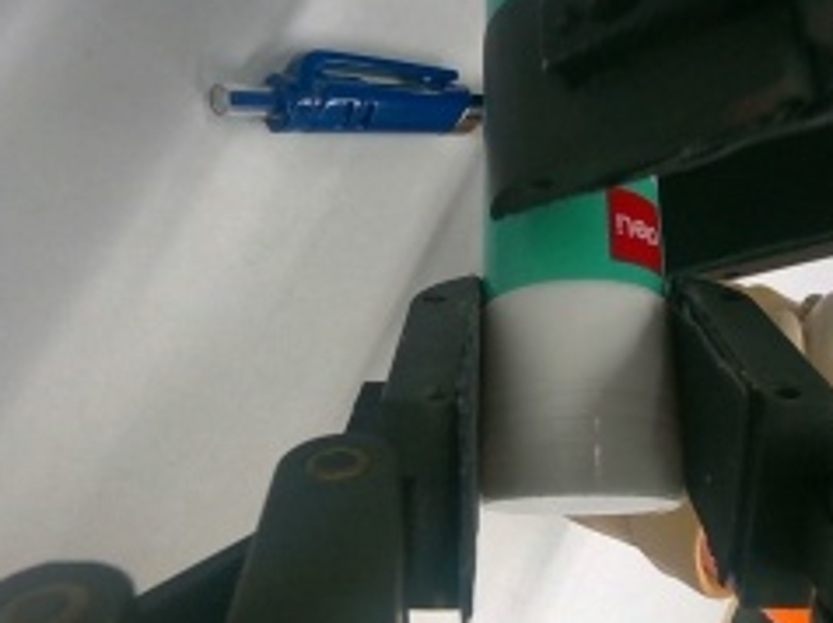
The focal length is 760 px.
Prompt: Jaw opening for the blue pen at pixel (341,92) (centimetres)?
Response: 1.5 cm.

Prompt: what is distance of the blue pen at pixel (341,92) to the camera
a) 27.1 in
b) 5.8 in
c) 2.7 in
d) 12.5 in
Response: b)

